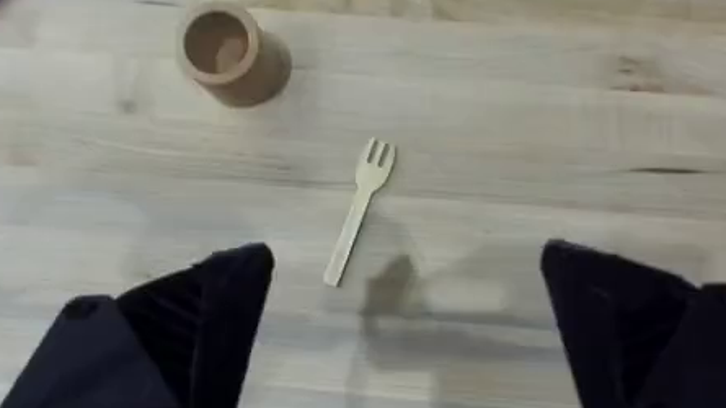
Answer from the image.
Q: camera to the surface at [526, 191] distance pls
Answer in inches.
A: 16.9 in.
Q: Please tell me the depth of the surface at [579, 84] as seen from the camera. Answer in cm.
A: 43.4 cm.
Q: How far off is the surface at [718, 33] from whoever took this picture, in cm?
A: 42.7 cm.
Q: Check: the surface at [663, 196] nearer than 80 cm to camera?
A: Yep.
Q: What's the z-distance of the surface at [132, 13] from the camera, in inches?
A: 18.8 in.
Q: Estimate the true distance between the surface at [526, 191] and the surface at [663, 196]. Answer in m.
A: 0.098 m.
